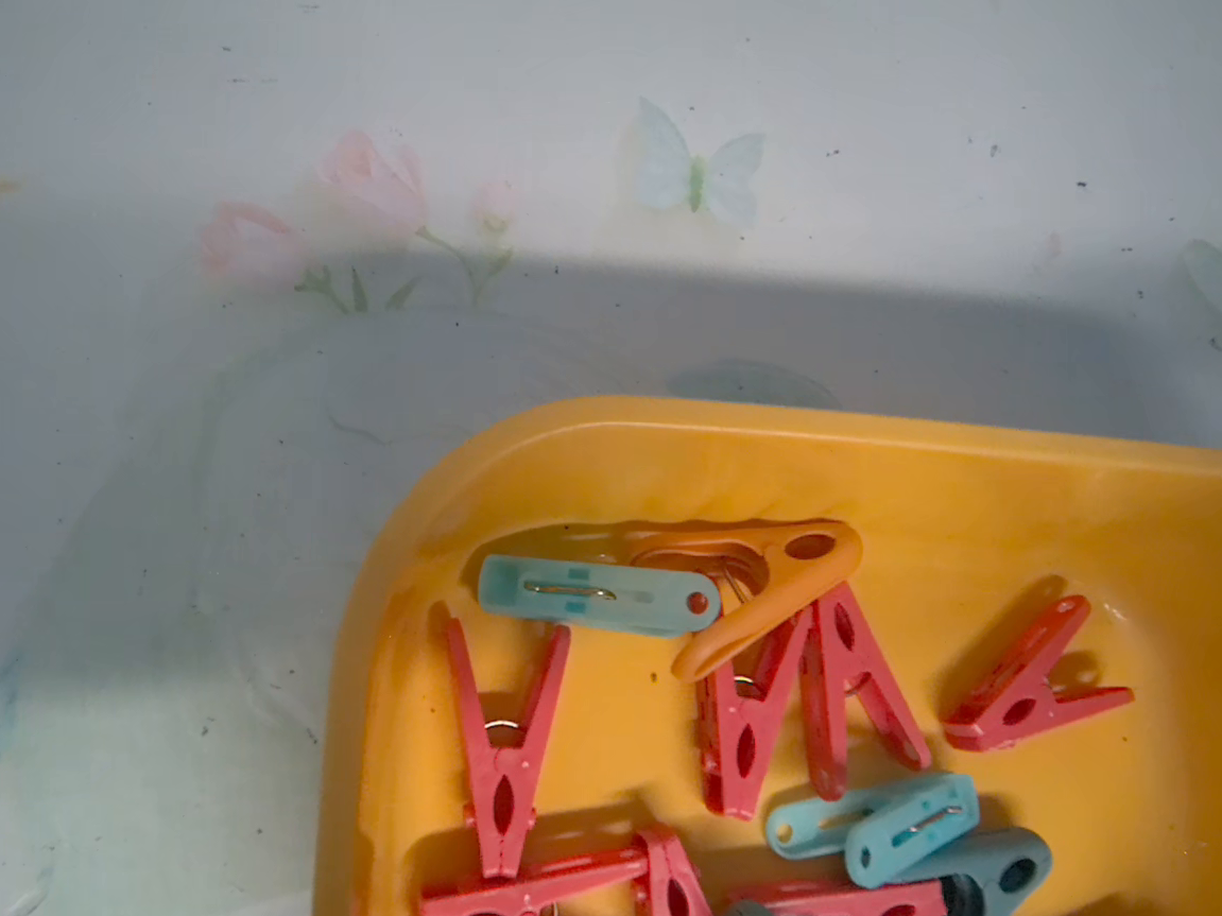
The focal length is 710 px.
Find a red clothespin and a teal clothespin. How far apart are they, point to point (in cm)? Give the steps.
Red clothespin: pixel (1015, 705), depth ≈ 19.9 cm
Teal clothespin: pixel (618, 599), depth ≈ 16.8 cm
Difference in the image plane ≈ 11.8 cm
Depth difference = 19.9 - 16.8 = 3.1 cm
Distance = √(difference in the image plane² + depth difference²) = √(11.8² + 3.1²) = 12.2 cm
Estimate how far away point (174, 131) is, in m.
0.183
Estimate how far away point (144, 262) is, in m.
0.178
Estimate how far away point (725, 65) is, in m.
0.219
